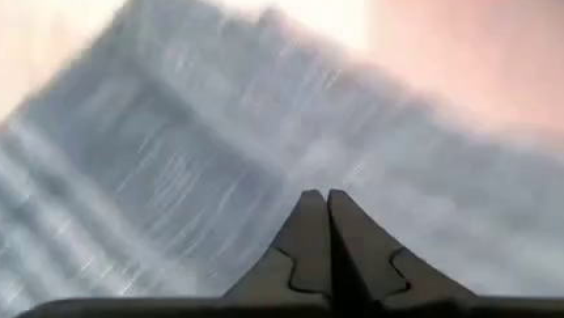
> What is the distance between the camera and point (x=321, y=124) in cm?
23.2
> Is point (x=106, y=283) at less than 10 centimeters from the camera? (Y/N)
N.
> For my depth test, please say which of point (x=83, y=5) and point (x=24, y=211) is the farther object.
point (x=83, y=5)
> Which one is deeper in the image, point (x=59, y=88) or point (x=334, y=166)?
point (x=59, y=88)
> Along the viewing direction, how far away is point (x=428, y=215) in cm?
20.8
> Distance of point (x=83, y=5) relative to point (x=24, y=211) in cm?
13.9
